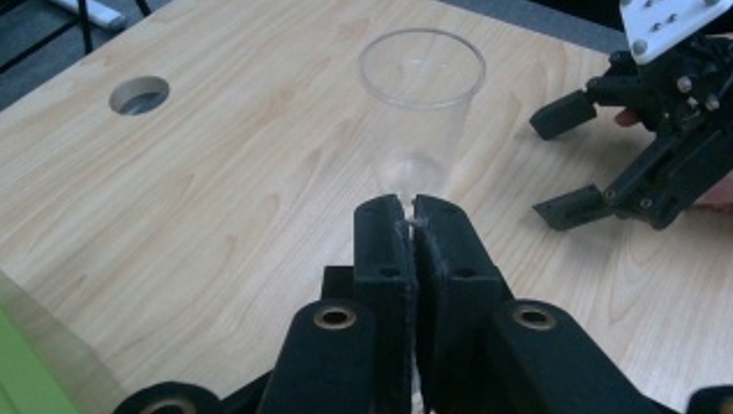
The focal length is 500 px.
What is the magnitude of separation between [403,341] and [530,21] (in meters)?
1.612

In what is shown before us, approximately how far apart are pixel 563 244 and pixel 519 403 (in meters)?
0.273

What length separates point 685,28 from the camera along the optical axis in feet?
0.751

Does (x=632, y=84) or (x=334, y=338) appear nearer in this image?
(x=334, y=338)

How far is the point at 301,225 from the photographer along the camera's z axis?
329 millimetres

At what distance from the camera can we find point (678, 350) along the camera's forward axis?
0.272 m

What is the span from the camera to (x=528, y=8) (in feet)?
5.014

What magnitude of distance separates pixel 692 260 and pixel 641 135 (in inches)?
4.19

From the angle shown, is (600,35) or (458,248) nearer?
(458,248)

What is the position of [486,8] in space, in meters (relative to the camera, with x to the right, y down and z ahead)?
(0.369, -0.611, 1.565)

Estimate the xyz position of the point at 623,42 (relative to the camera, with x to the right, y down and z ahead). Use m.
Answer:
(0.706, -0.452, 1.400)

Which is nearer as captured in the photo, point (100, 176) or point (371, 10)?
point (100, 176)

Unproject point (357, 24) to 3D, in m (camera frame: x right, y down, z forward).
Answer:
(-0.009, -0.170, 0.472)

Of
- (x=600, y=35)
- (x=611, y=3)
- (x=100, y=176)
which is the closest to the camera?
(x=100, y=176)

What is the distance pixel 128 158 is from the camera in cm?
37.1

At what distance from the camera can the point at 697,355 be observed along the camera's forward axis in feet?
0.888

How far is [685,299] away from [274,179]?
0.881ft

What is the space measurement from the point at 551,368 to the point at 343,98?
0.363 m

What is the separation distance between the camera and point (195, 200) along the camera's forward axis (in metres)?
0.345

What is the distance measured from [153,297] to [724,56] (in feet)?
1.078

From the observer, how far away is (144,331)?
286 mm

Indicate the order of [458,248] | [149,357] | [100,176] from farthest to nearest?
[100,176], [149,357], [458,248]

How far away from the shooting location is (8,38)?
1.548 m
